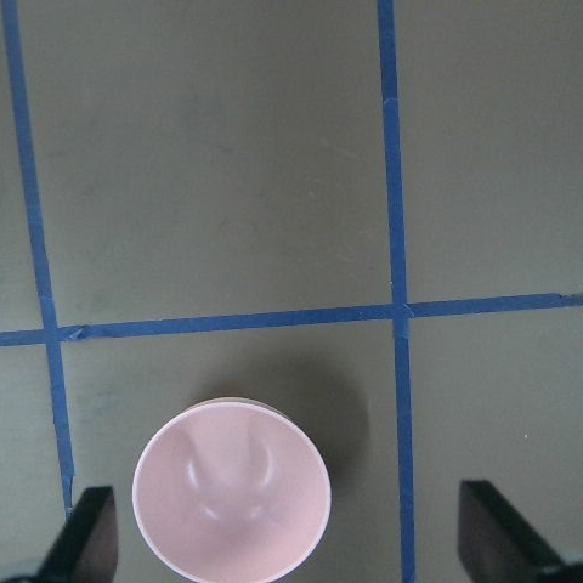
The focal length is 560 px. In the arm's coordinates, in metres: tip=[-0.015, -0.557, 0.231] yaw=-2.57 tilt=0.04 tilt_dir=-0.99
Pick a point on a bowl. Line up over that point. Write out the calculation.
Bowl: at (231, 497)
Spot straight below the gripper: (262, 357)
Error right in the picture ≈ -0.024 m
Error up in the picture ≈ -0.098 m
Picture right, in the arm's axes = (cos(yaw), sin(yaw)) = (cos(-2.57), sin(-2.57)) = (-0.841, -0.541)
Picture up, in the arm's axes = (-sin(yaw), cos(yaw)) = (0.541, -0.841)
Move = error right × picture right + error up × picture up = -0.024 × (-0.841, -0.541) + (-0.098) × (0.541, -0.841) = (-0.033, 0.095) m
New position = tip + move = (-0.015, -0.557) + (-0.033, 0.095) = (-0.048, -0.462) m
Distance to move = √((-0.033)² + 0.095²) = 0.101 m
Lined up before the move (within 0.02 m)? 0.101 ≥ 0.02, so no
